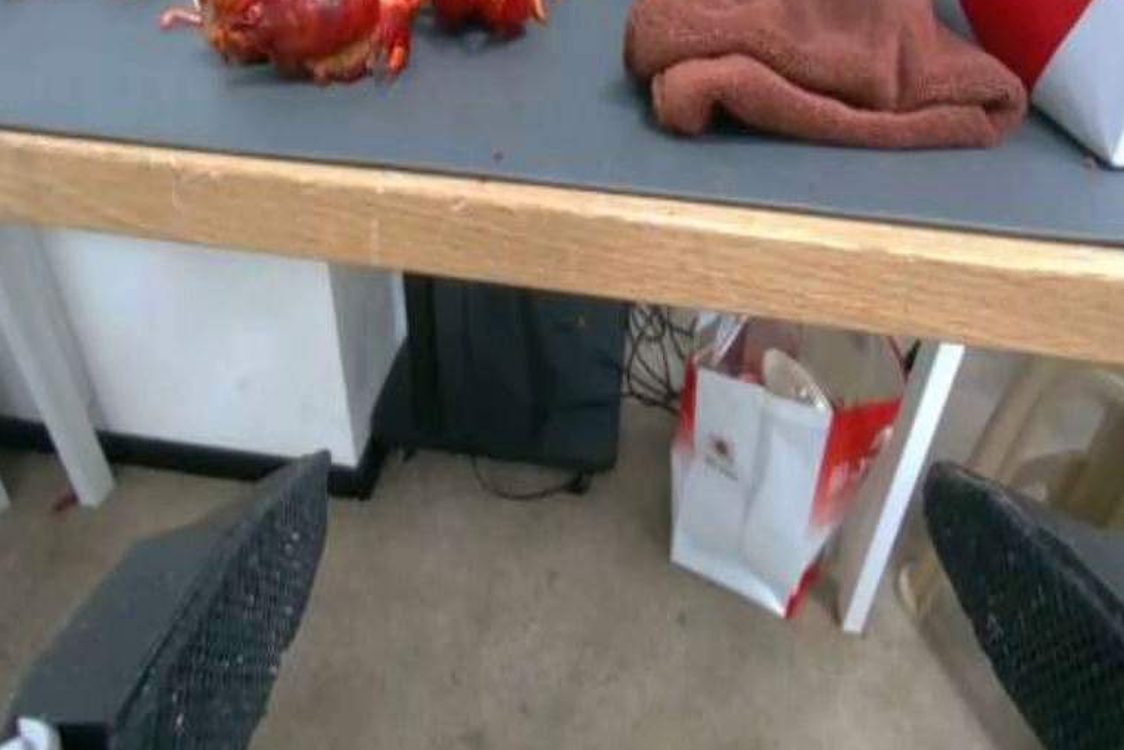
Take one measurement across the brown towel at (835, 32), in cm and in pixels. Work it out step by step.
Real span ≈ 13.1 cm
Edge pixels: (630, 17), (969, 43)
Span in pixels = √((969 - 630)² + (43 - 17)²) = 340 px
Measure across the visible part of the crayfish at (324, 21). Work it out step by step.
Real span ≈ 8.1 cm
Edge pixels: (195, 0), (410, 36)
Span in pixels = √((410 - 195)² + (36 - 0)²) = 218 px
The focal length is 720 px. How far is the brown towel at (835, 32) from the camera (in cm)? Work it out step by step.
Distance from the camera = focal length × real span / span in pixels = 720 × 13.1 / 340 = 27.7 cm
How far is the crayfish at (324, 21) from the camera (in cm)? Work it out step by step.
Distance from the camera = focal length × real span / span in pixels = 720 × 8.1 / 218 = 26.8 cm
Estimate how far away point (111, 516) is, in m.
1.226
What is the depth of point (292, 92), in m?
0.264
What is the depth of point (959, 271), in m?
0.214
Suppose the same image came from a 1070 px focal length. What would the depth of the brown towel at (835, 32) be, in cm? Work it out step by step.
Distance from the camera = focal length × real span / span in pixels = 1070 × 13.1 / 340 = 41.2 cm
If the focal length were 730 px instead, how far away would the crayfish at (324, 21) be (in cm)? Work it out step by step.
Distance from the camera = focal length × real span / span in pixels = 730 × 8.1 / 218 = 27.1 cm
